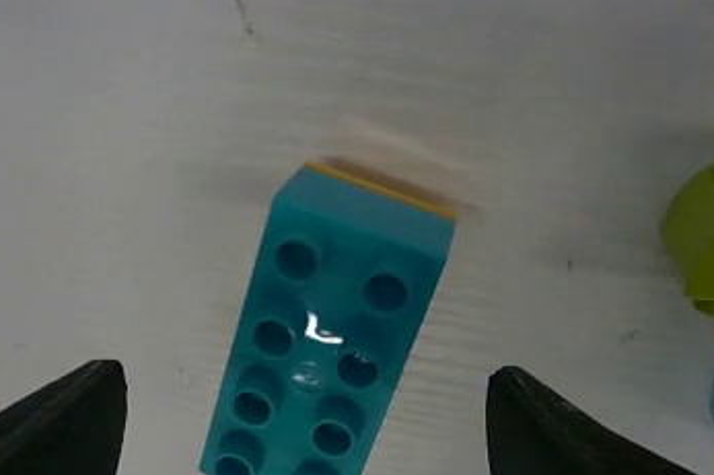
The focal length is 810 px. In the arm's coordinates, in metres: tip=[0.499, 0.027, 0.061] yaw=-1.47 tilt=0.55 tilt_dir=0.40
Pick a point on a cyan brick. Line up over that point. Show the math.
Cyan brick: at (328, 344)
Going straight down, the gripper lands at: (299, 382)
Error right in the picture: about 0.006 m
Error up in the picture: about 0.008 m
Picture right, in the arm's axes = (cos(yaw), sin(yaw)) = (cos(-1.47), sin(-1.47)) = (0.101, -0.995)
Picture up, in the arm's axes = (-sin(yaw), cos(yaw)) = (0.995, 0.101)
Move = error right * picture right + error up * picture up = 0.006 * (0.101, -0.995) + 0.008 * (0.995, 0.101) = (0.009, -0.005) m
New position = tip + move = (0.499, 0.027) + (0.009, -0.005) = (0.508, 0.022) m
Length of the move = sqrt(0.009^2 + (-0.005)^2) = 0.010 m
Lined up to begin with (within 0.02 m)? 0.010 < 0.02, so yes
